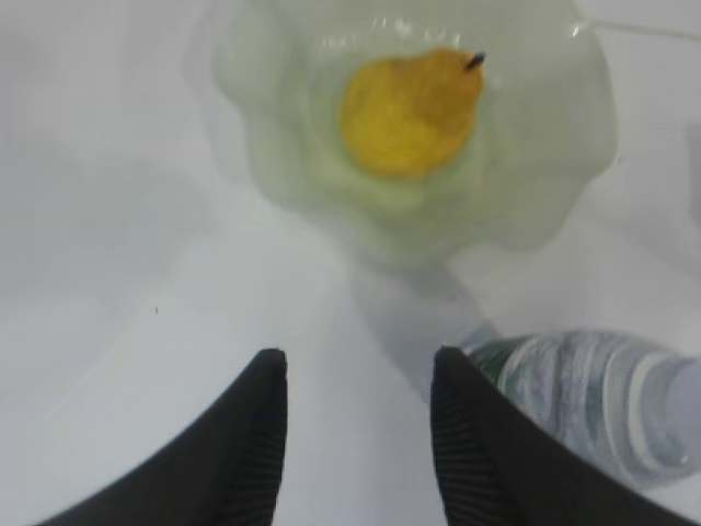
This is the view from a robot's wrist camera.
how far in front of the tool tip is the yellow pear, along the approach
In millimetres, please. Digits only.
175
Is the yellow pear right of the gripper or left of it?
right
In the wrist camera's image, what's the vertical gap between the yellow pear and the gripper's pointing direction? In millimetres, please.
up: 38
